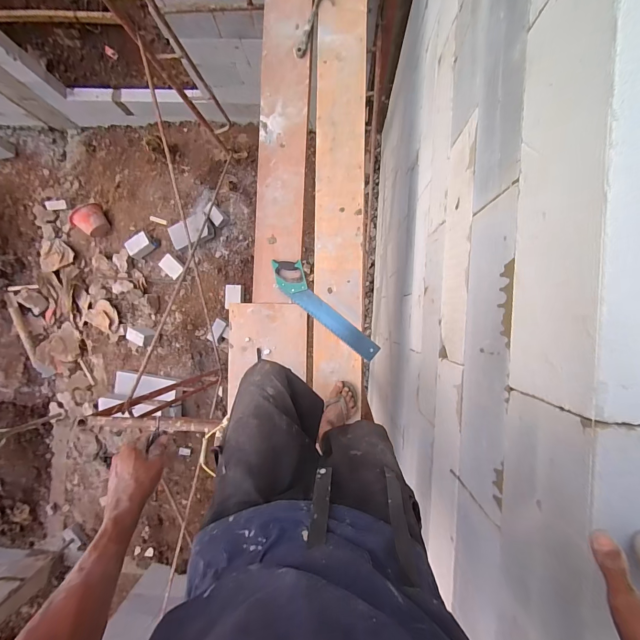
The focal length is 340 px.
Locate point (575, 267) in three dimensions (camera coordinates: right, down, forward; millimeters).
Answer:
(315, -65, 415)

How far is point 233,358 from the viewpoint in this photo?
122.0cm

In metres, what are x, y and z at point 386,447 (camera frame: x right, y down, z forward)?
(0.147, 0.280, 0.739)

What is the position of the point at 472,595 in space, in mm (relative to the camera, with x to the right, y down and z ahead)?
(293, 528, 645)

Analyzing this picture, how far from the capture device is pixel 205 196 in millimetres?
2437

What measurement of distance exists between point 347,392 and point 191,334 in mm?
1753

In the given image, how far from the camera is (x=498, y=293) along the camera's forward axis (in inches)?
23.76

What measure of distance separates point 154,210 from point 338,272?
75.83 inches

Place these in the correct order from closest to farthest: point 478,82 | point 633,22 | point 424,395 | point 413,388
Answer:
point 633,22, point 478,82, point 424,395, point 413,388

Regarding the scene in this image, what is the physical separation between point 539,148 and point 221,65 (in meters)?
2.14

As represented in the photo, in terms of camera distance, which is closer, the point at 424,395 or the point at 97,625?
the point at 97,625

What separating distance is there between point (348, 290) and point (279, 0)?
1.01m

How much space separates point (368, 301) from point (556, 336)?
2.14 m

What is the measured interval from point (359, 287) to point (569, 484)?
85.4 cm

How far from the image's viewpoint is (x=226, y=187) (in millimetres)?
2424

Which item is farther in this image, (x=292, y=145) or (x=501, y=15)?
(x=292, y=145)

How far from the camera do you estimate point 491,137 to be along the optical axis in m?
0.67

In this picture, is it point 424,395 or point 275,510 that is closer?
point 275,510

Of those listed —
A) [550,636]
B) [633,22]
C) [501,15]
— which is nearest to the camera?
[633,22]

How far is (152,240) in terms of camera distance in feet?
8.00

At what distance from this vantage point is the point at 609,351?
0.37 metres

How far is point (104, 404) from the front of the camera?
233.3cm

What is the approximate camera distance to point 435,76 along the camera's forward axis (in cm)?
109.9
